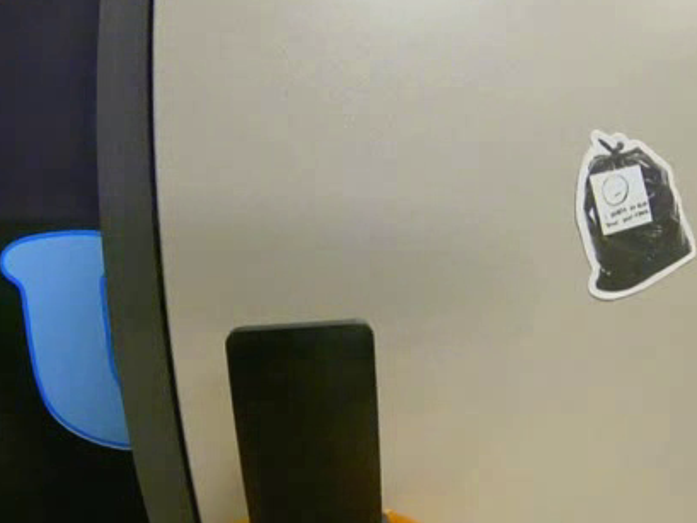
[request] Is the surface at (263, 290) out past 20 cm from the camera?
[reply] No.
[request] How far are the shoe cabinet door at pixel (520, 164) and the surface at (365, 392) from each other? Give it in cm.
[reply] 8.1 cm.
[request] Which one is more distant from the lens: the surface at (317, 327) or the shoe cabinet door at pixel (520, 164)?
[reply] The shoe cabinet door at pixel (520, 164).
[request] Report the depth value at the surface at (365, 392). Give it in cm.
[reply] 11.4 cm.
